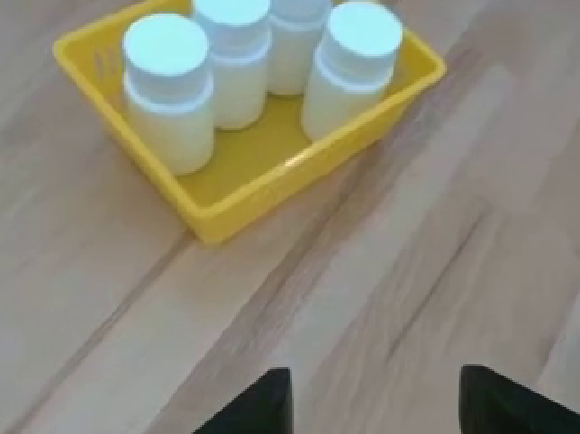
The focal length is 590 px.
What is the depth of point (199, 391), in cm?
26.3
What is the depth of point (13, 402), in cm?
24.8
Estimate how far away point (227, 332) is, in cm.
27.6
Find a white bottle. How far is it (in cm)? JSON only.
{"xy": [166, 80], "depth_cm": 24.2}
